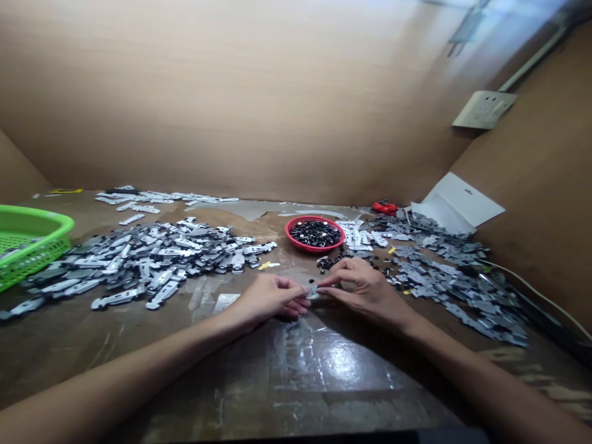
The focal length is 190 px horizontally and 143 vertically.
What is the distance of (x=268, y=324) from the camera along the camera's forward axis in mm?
295

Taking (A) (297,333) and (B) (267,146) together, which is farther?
(B) (267,146)

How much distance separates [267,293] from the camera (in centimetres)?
26.5

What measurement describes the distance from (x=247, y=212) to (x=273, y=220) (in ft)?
0.290

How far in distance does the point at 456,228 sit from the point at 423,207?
14.5 centimetres

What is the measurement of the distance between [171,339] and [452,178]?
2.567 feet

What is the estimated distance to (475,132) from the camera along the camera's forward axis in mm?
524

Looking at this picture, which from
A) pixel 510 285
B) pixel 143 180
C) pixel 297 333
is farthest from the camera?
pixel 143 180

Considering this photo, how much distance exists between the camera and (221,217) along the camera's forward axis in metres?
0.538

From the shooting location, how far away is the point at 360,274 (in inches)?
10.95

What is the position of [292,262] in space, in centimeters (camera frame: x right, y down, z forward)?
(-0.9, 11.5, 42.1)

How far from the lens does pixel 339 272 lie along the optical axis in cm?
29.6

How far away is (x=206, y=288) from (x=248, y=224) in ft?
0.785

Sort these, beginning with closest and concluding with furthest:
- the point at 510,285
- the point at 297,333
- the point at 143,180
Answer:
1. the point at 297,333
2. the point at 510,285
3. the point at 143,180

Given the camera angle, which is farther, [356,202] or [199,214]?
[356,202]

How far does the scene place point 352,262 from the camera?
31.4 cm

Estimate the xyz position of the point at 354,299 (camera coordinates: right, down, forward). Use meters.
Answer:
(0.079, 0.141, 0.270)

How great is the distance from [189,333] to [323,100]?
58.2 cm

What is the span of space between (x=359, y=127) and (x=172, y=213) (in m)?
0.578

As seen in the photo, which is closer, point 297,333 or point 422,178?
point 297,333

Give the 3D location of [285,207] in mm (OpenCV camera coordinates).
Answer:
(-35, -65, 637)

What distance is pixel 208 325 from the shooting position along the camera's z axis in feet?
0.719

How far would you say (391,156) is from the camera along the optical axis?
0.558 meters
